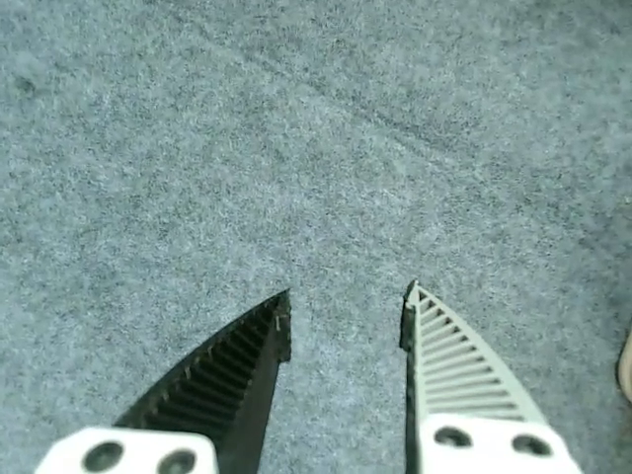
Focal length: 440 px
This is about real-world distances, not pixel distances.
Query: So how far is pixel (1,78) from pixel (433,90)?
Result: It comes to 20.9 cm.
Query: From this vantage point, how far off is pixel (417,276)?
Result: I'd say 20.4 cm.
Query: Between pixel (569,362) and pixel (417,276), how far is it?
Result: The distance is about 7.7 cm.
Query: Does pixel (262,161) lie beyond 52 cm of the camera? Answer yes or no.
Result: no
